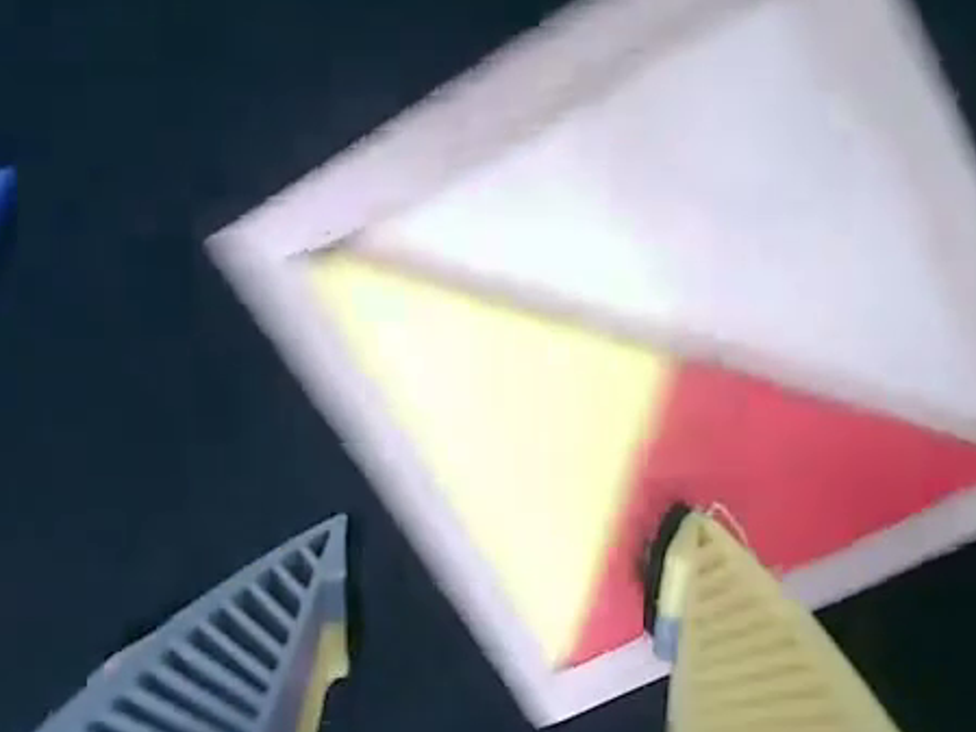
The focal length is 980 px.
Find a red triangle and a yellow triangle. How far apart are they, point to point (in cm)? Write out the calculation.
Red triangle: pixel (814, 472), depth: about 19.8 cm
Yellow triangle: pixel (524, 409), depth: about 19.9 cm
Difference in the image plane: about 5.9 cm
Depth difference = 19.9 - 19.8 = 0.1 cm
Distance = sqrt(difference in the image plane^2 + depth difference^2) = sqrt(5.9^2 + 0.1^2) = 5.9 cm
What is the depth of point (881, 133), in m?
0.184
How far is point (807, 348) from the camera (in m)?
0.194
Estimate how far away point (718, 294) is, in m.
0.192
